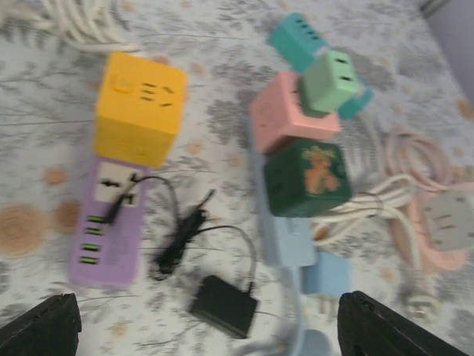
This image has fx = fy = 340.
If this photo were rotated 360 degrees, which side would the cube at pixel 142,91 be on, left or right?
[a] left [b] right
[a]
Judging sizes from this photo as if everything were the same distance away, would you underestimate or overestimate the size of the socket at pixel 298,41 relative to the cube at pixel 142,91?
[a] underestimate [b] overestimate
[a]
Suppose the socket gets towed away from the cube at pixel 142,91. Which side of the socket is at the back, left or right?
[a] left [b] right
[a]
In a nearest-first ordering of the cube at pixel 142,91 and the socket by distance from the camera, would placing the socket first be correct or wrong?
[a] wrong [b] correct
[a]
